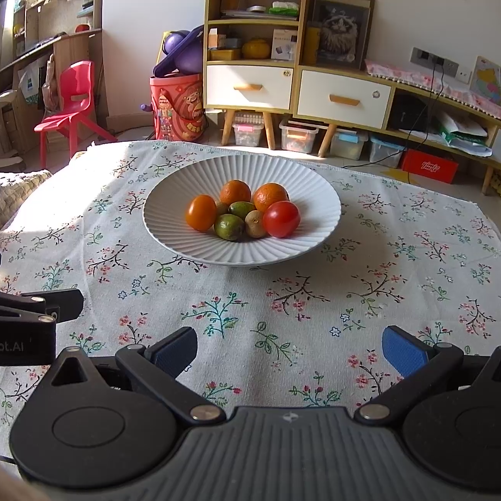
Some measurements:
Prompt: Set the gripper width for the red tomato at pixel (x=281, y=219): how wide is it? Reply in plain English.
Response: The red tomato at pixel (x=281, y=219) is approximately 3.9 cm in width.

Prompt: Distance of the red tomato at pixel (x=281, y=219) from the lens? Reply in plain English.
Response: Measured from the camera, the red tomato at pixel (x=281, y=219) is 27.0 cm away.

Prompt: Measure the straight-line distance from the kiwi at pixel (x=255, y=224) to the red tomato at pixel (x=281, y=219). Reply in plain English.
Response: Straight-line distance, the kiwi at pixel (x=255, y=224) to the red tomato at pixel (x=281, y=219): 3.2 cm.

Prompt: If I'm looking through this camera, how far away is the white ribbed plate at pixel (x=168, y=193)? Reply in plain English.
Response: Along the camera's viewing axis, the white ribbed plate at pixel (x=168, y=193) is 31.0 cm out.

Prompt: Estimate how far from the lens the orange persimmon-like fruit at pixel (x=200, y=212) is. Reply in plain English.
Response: From the lens, the orange persimmon-like fruit at pixel (x=200, y=212) is about 27.7 cm away.

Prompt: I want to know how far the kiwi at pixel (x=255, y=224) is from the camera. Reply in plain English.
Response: The estimated depth of the kiwi at pixel (x=255, y=224) from the camera is 28.7 cm.

